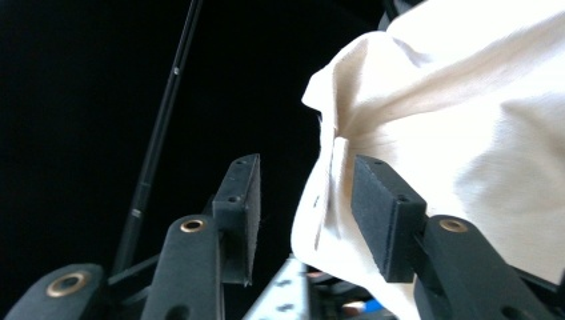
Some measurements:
**Question:** Checking: how far is the spot at (293, 114) from my camera right now?
**Answer:** 126.2 cm

**Question:** Does the spot at (169, 118) fall at a range of less than 300 cm from the camera? (yes/no)
**Answer:** yes

**Question:** What depth would a depth sensor at the camera report for the spot at (25, 188)?
**Answer:** 94.8 cm

**Question:** Estimate the distance from the camera to the spot at (156, 120).
**Answer:** 106.1 cm

**Question:** Find the distance between the spot at (167, 199) and the spot at (169, 118).
**Answer:** 30.9 cm

**Question:** How far does the spot at (167, 199) lie from the point of view of this shot?
**Answer:** 110.4 cm

